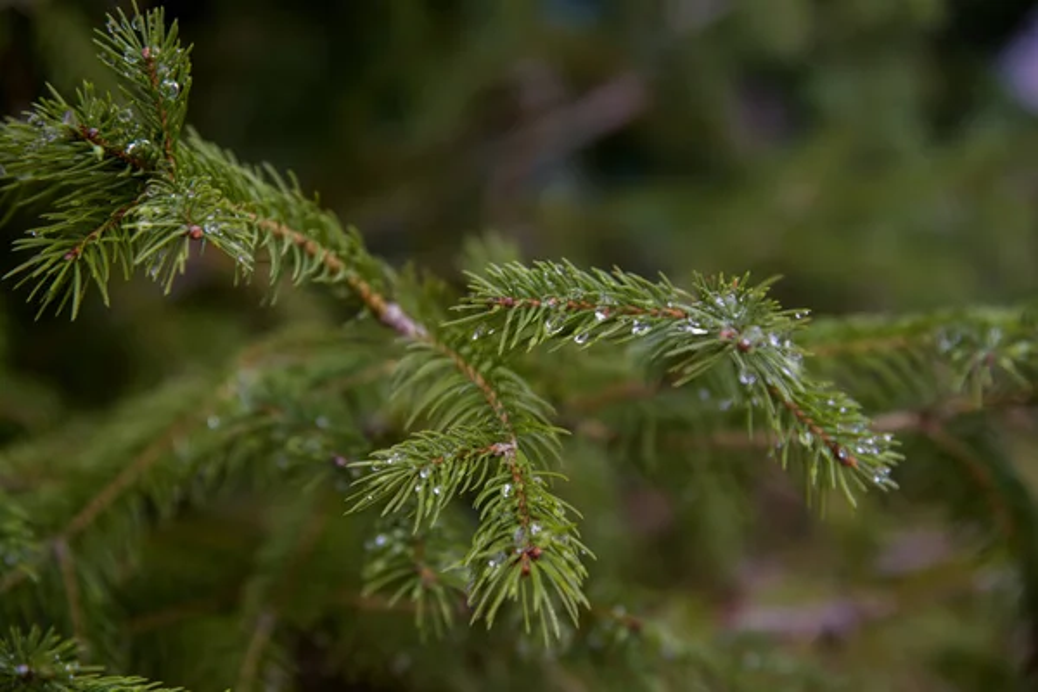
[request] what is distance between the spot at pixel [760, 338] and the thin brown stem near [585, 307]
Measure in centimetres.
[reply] 4.5 cm
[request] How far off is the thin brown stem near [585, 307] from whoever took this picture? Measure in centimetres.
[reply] 34.1 cm
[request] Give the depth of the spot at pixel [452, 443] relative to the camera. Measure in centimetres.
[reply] 33.3 cm
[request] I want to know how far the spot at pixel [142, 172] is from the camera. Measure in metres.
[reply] 0.343 m
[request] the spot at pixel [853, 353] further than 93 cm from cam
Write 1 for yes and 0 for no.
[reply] 0
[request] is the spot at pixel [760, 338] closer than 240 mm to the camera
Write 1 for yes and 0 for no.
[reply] 0
